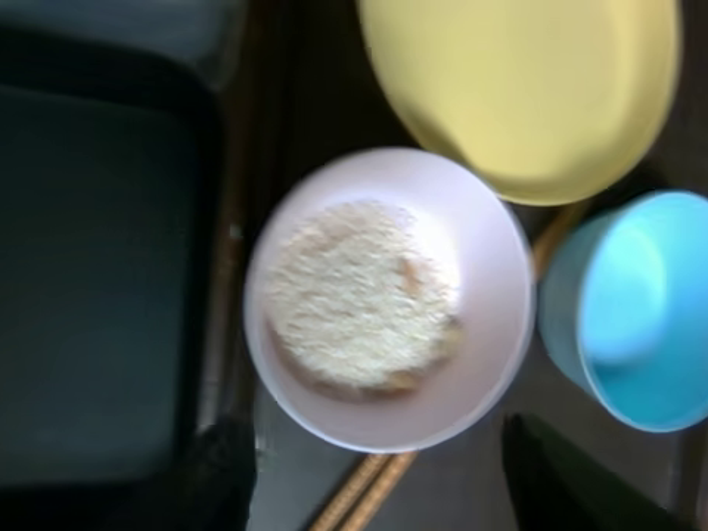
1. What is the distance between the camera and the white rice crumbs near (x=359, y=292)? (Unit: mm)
~217 millimetres.
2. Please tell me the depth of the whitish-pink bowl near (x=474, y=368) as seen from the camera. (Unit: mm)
~214 millimetres.
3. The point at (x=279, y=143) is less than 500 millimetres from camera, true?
Yes.
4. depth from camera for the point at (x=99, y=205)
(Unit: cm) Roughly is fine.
~20 centimetres.
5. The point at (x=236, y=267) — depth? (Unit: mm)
~214 millimetres.
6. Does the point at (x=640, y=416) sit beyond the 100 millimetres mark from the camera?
Yes.
